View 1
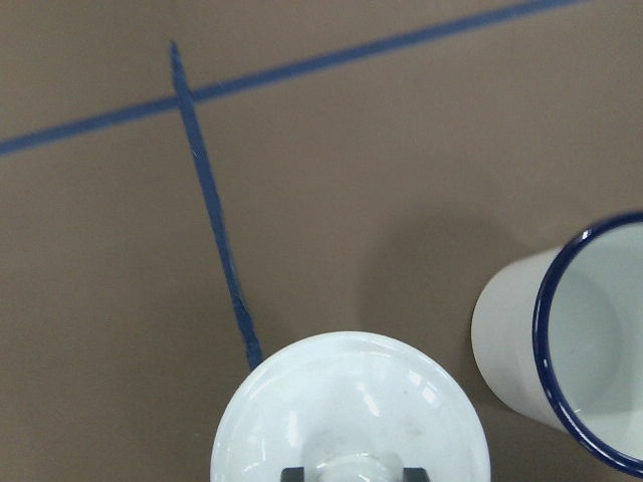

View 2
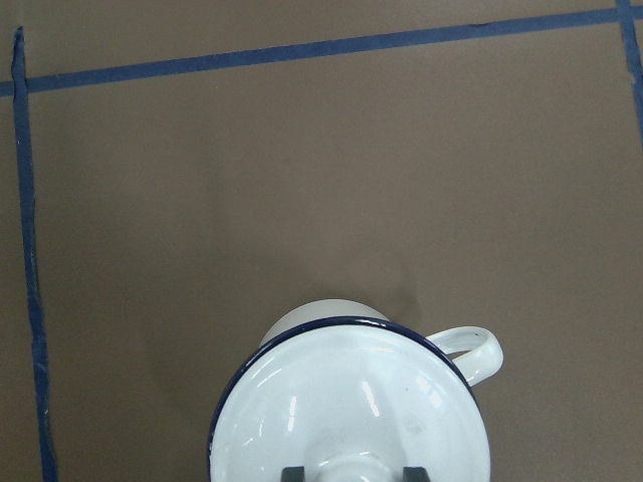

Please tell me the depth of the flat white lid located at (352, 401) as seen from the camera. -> 18.2 cm
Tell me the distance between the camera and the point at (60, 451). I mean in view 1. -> 27.5 cm
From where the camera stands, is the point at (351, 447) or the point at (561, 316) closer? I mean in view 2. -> the point at (351, 447)
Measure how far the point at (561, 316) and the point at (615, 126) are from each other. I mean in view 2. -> 12.8 cm
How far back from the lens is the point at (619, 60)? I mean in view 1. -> 32.3 cm
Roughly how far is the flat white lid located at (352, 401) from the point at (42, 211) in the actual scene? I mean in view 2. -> 23.6 cm
